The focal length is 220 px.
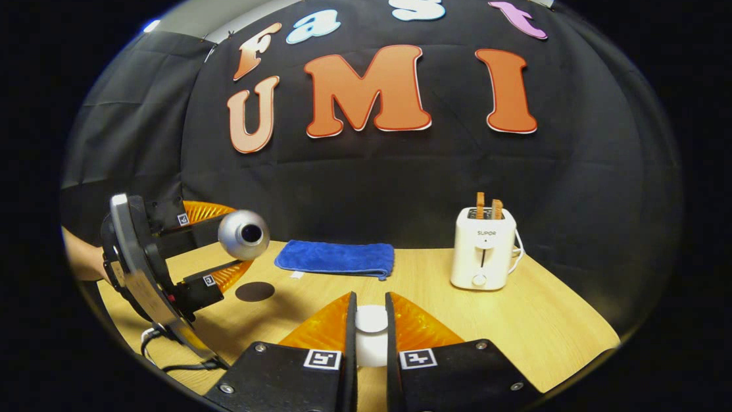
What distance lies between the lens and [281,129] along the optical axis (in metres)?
0.650

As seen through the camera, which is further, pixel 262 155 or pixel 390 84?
pixel 262 155

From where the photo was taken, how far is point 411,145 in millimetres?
548

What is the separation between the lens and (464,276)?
376 millimetres

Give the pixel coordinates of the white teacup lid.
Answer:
(371, 328)

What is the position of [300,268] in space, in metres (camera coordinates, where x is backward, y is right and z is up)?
(-0.543, -0.181, -0.197)

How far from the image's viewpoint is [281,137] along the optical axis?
2.158ft

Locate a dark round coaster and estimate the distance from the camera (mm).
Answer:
(256, 291), 415 mm

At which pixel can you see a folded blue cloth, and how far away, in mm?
[335,257], 588 mm

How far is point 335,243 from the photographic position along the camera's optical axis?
671 millimetres

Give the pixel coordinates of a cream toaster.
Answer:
(483, 249)

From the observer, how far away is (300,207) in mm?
710

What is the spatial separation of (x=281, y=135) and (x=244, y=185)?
294 mm

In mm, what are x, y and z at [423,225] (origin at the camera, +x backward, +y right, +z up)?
(-610, 171, -66)

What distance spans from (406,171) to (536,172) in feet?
1.288

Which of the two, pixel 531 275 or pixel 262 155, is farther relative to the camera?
pixel 262 155

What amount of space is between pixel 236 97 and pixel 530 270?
4.077ft

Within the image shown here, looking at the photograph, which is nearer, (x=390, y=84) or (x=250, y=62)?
(x=390, y=84)

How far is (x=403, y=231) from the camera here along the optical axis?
0.632 m

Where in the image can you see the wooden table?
[537, 328]

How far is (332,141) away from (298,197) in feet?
0.822

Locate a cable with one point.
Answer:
[182, 367]

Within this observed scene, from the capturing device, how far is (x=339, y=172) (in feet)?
2.083
